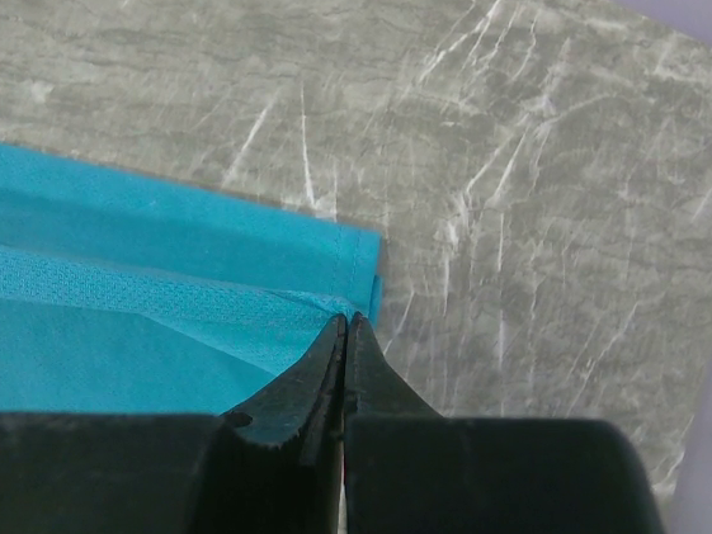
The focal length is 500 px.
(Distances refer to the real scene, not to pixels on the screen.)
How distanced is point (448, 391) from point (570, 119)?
139 mm

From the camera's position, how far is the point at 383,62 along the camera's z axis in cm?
21.8

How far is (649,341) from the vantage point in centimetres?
23.8

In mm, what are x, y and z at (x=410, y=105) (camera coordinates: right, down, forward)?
(24, -71, 220)

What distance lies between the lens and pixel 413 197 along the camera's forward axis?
22.0 cm

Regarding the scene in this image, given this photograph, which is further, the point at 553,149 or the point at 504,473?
the point at 553,149

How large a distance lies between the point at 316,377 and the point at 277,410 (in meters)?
0.017

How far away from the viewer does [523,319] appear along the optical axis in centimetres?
22.7

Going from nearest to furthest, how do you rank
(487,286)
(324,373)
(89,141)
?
(324,373)
(89,141)
(487,286)

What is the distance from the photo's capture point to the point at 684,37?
243 millimetres

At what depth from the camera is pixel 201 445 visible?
1.30 inches

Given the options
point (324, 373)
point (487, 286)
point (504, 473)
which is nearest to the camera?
point (504, 473)

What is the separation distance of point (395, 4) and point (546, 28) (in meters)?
0.073

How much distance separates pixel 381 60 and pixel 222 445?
8.27 inches

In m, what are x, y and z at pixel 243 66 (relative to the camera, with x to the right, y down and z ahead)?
(-0.047, -0.084, 0.208)

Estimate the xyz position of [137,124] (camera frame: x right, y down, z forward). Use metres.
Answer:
(-0.088, -0.057, 0.201)

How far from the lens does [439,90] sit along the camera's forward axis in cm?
22.2

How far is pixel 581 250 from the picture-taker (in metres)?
0.233

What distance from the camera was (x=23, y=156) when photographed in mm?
194

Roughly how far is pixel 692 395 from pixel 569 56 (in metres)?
0.177

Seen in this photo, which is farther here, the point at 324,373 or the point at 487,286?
the point at 487,286
